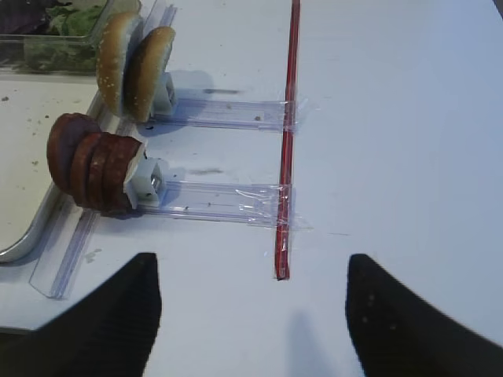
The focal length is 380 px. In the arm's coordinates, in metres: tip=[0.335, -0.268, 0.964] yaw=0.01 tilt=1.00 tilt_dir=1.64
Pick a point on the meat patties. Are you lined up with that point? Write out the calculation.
Meat patties: pixel (89, 161)
Going straight down, the gripper lands at: (275, 368)
Offset right in the image ~ -0.127 m
Offset up in the image ~ 0.128 m
Image right, in the arm's axes = (cos(yaw), sin(yaw)) = (cos(0.01), sin(0.01)) = (1.000, 0.010)
Image up, in the arm's axes = (-sin(yaw), cos(yaw)) = (-0.010, 1.000)
Move = offset right * image right + offset up * image up = -0.127 * (1.000, 0.010) + 0.128 * (-0.010, 1.000) = (-0.128, 0.127) m
New position = tip + move = (0.335, -0.268) + (-0.128, 0.127) = (0.207, -0.141) m
Distance to move = sqrt((-0.128)**2 + 0.127**2) = 0.180 m
Lined up (within 0.02 m)? 0.180 >= 0.02, so no
